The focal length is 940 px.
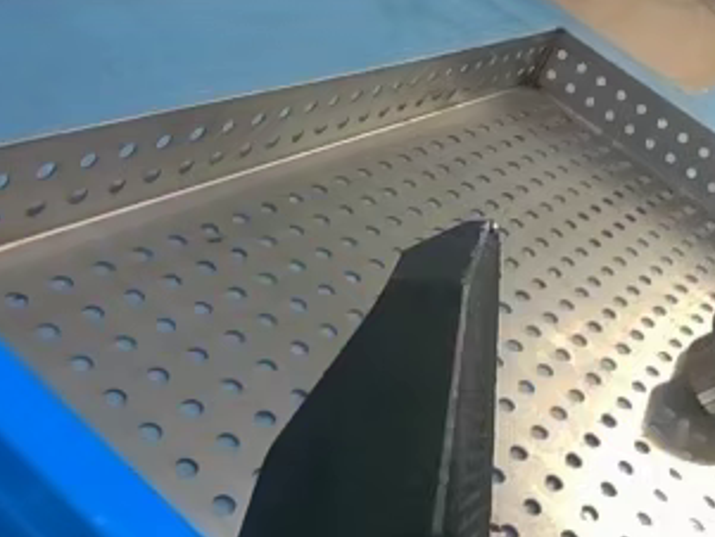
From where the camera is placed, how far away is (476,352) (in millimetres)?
81

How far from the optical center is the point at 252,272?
323mm

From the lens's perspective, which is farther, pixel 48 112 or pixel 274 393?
pixel 48 112

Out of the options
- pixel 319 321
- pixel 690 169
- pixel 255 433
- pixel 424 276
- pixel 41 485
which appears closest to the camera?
pixel 424 276

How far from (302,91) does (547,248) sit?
4.94 inches

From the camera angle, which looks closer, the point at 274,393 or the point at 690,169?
the point at 274,393

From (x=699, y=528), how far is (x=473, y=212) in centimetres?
16.1

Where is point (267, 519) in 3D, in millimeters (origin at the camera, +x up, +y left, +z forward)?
(-16, 6, 66)

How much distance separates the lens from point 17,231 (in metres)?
0.295

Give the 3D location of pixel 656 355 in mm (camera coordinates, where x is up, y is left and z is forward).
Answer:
(-35, -120, 368)

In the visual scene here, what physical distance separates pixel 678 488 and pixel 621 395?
40 mm

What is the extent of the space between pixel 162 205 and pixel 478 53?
0.200 meters

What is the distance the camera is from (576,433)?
32.0 cm

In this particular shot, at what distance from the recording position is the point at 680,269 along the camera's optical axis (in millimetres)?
430

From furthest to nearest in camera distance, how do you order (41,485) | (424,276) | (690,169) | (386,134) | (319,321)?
(690,169) → (386,134) → (319,321) → (41,485) → (424,276)

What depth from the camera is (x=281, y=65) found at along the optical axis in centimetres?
43.3

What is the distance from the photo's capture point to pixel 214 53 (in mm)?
420

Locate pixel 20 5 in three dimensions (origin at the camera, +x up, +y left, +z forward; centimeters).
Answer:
(10.7, 13.5, 39.4)

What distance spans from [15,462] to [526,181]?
0.997 feet

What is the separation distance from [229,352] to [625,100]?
12.23 inches

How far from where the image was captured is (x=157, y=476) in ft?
0.824

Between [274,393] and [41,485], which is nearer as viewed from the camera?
[41,485]

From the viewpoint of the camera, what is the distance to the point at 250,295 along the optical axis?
0.313 metres
